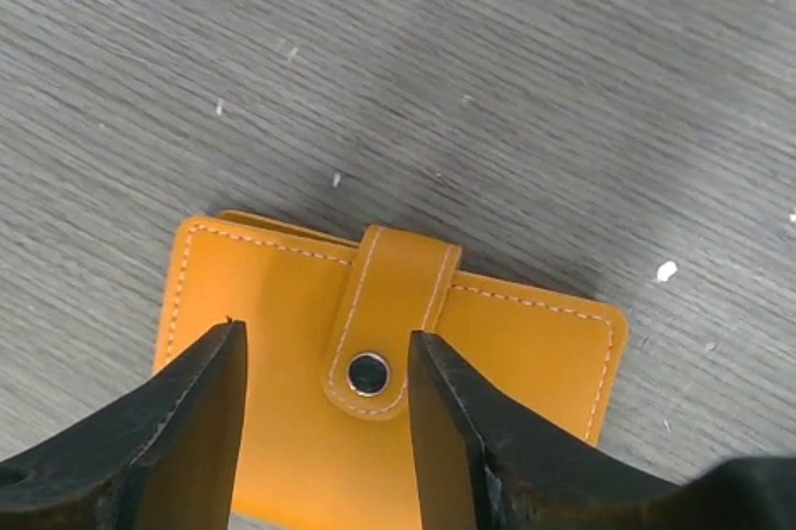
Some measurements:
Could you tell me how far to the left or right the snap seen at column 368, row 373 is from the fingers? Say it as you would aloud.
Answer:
One centimetre to the right
